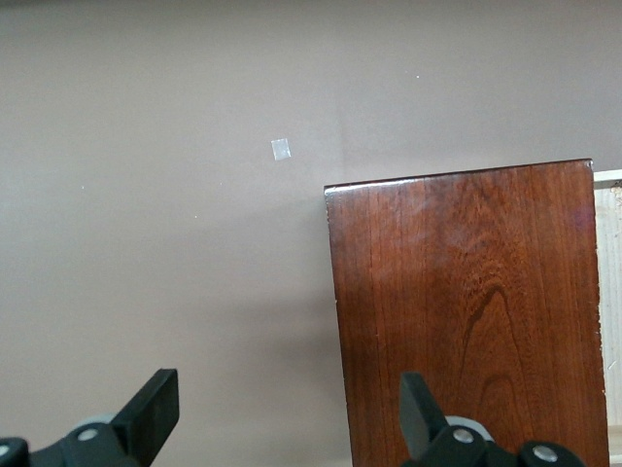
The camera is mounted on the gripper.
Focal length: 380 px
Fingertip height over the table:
41.2 centimetres.
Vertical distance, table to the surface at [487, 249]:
20.7 centimetres.
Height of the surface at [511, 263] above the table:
20.7 centimetres.
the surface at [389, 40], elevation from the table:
0.0 centimetres.
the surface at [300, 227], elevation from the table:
0.0 centimetres.
